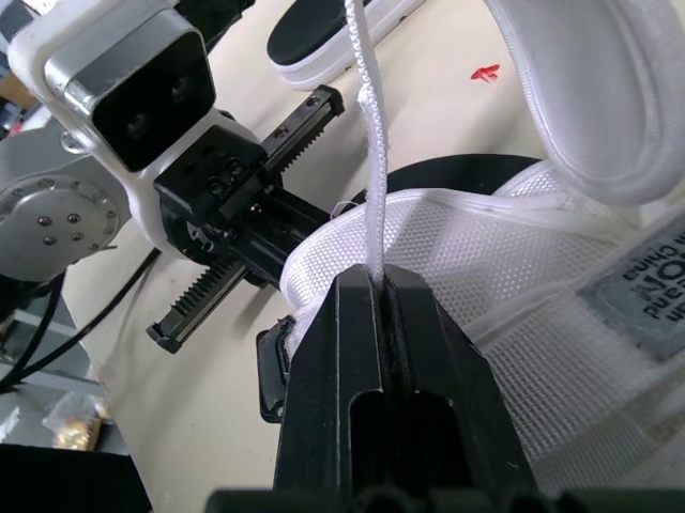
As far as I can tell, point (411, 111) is 23.1 centimetres from the camera.
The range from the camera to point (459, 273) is 11.1 centimetres.
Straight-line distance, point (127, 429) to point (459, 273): 24.0 centimetres.
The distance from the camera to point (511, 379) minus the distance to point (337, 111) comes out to -9.1 centimetres.
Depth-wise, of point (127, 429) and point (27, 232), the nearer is point (27, 232).
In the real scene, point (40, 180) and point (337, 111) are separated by 12.9 centimetres, point to point.
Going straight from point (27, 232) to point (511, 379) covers 20.5 centimetres.
